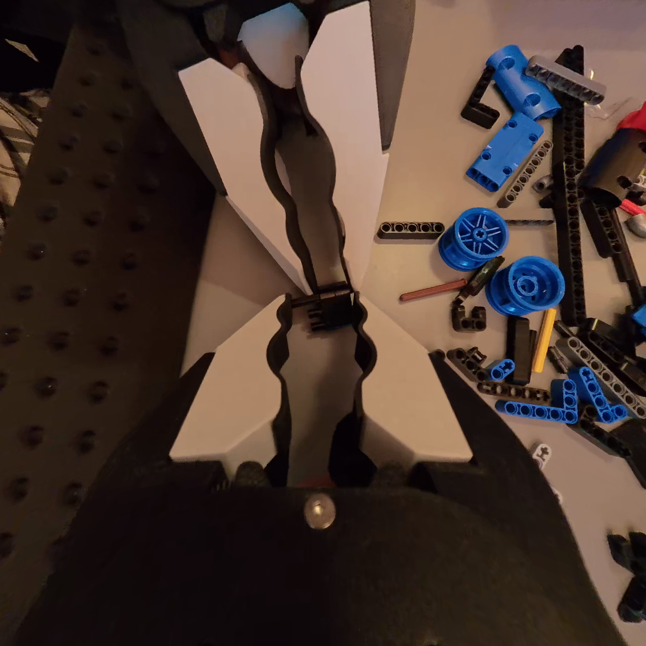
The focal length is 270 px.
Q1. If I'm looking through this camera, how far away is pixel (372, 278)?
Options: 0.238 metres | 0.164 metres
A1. 0.164 metres

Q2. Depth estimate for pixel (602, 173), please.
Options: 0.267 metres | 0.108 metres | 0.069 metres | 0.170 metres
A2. 0.170 metres

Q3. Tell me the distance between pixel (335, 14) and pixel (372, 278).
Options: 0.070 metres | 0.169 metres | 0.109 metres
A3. 0.109 metres

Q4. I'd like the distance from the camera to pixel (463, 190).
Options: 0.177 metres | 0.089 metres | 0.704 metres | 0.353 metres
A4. 0.177 metres

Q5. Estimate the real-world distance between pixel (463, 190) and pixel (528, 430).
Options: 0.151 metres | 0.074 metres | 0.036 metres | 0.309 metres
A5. 0.151 metres

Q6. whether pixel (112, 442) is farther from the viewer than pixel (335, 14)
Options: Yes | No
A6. Yes

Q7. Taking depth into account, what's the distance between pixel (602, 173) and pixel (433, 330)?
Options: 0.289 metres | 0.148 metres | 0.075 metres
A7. 0.148 metres

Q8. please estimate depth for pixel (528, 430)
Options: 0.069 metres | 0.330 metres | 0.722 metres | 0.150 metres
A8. 0.150 metres

